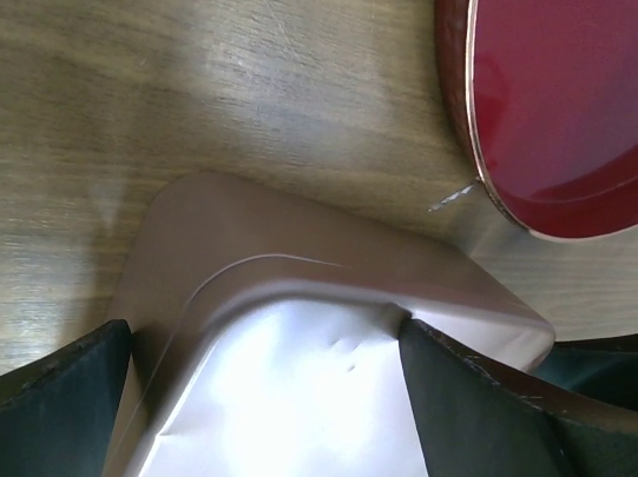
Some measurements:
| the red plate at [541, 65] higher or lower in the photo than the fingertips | higher |
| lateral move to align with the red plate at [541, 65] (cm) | right: 11.5 |
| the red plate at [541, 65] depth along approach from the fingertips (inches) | 4.0 |
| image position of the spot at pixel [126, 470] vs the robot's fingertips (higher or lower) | lower |
